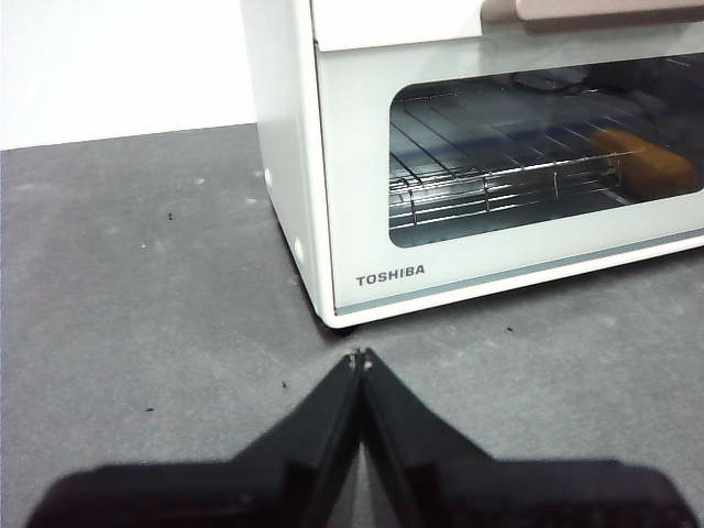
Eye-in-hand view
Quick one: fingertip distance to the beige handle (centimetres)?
~18.9cm
